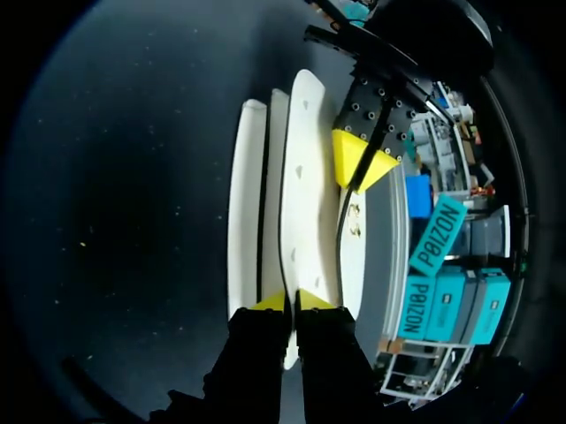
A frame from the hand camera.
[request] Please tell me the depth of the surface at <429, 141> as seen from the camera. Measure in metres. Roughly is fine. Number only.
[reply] 1.93
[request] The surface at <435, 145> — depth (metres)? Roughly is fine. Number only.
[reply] 1.87
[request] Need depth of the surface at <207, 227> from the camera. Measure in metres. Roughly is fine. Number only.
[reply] 0.11
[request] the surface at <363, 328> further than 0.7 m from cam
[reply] no
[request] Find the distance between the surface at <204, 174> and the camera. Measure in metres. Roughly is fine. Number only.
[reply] 0.11
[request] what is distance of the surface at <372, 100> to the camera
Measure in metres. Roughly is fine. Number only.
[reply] 0.11
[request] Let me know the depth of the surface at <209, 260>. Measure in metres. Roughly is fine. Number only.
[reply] 0.11
